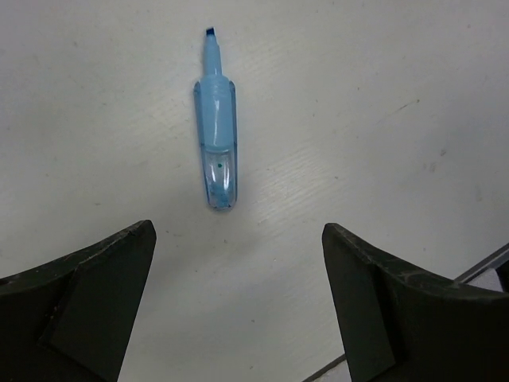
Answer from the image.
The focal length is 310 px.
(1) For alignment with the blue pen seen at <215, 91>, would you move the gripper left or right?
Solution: left
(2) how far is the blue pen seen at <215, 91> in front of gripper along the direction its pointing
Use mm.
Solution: 95 mm
